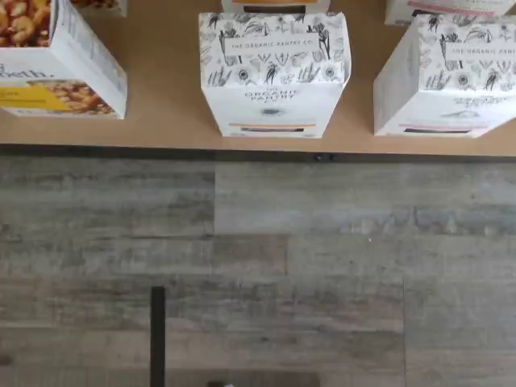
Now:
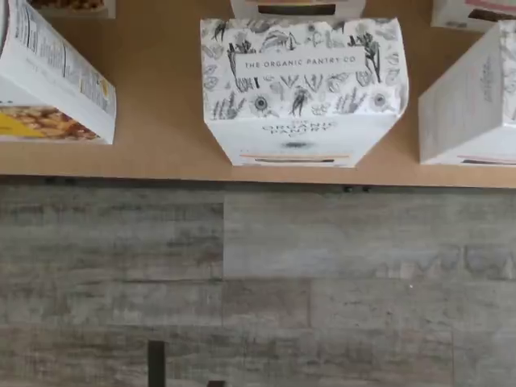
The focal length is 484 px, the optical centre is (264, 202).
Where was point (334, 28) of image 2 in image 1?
[296, 19]
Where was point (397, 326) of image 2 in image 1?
[358, 272]
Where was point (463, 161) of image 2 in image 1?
[405, 130]
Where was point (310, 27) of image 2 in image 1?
[280, 19]
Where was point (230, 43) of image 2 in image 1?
[221, 31]
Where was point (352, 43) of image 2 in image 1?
[309, 31]
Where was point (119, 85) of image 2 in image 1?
[130, 73]
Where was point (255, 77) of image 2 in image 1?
[239, 55]
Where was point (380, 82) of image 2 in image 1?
[329, 59]
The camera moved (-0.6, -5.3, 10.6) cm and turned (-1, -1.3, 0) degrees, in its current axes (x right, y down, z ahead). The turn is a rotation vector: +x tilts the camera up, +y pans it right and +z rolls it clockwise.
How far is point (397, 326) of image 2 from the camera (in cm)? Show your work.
In image 1: (358, 272)
Lens distortion: small
Corrected for the turn = (358, 272) rotated by (1, 1.3, 0) degrees = (369, 264)
Disparity in y = 264 − 326 = -62 px
Pixels from centre = 264 − 202 = 62 px
Depth = (focal length × move down − pixels from centre × move ahead) ÷ disparity = (484 × (-5.3) − 62 × 10.6) ÷ (-62) = (-2565.2 − 657.2) ÷ (-62) = -3222.4 ÷ (-62) = 52.0 cm
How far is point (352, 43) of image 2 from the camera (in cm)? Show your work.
In image 1: (309, 31)
Lens distortion: small
Corrected for the turn = (309, 31) rotated by (1, 1.3, 0) degrees = (320, 21)
Disparity in x = 320 − 352 = -32 px
Pixels from centre = 320 − 264 = 56 px
Depth = (focal length × move right − pixels from centre × move ahead) ÷ disparity = (484 × (-0.6) − 56 × 10.6) ÷ (-32) = (-290.4 − 593.6) ÷ (-32) = -884 ÷ (-32) = 27.6 cm
